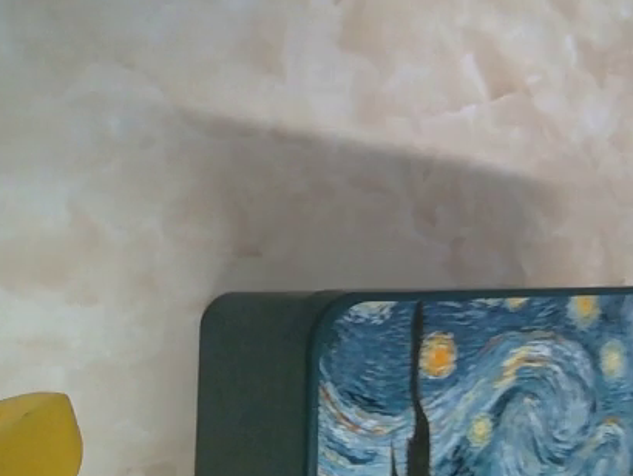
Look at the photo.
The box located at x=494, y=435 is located 3.7 in from the end effector's fingertips.
